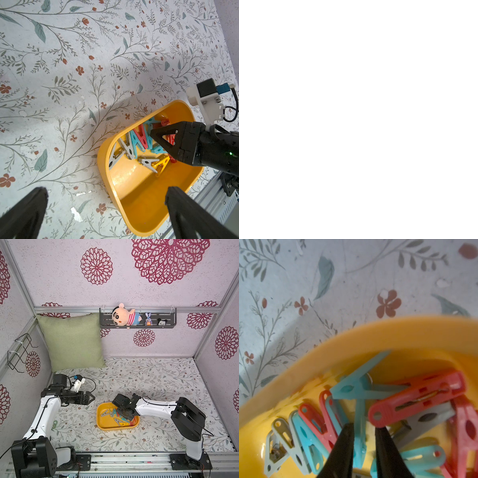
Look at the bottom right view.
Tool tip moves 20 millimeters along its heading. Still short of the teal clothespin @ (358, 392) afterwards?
no
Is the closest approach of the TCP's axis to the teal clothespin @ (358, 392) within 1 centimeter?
no
